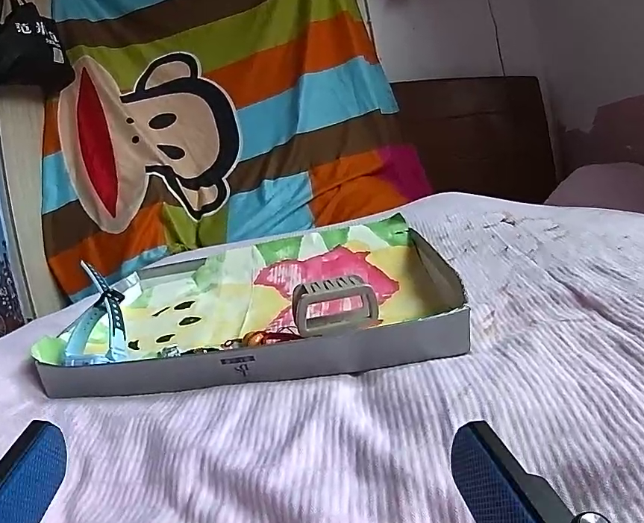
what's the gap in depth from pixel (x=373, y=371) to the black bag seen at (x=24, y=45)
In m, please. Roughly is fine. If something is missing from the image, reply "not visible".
0.8 m
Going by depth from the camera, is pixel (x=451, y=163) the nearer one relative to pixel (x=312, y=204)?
no
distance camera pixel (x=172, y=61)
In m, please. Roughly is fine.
1.6 m
